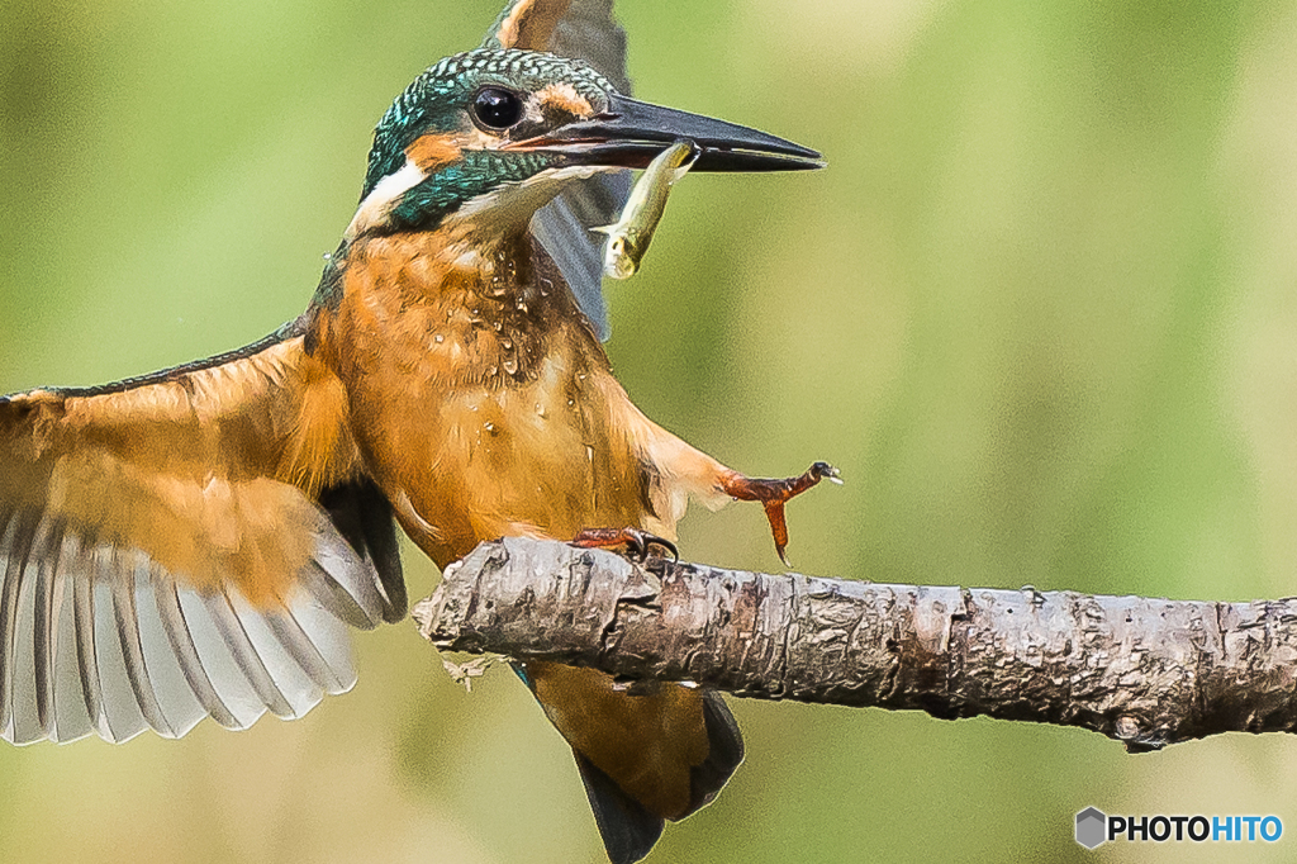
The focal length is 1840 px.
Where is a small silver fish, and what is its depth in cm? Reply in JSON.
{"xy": [645, 210], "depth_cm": 26.1}
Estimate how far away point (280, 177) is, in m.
0.307
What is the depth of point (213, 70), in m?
0.310
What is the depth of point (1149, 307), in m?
0.314
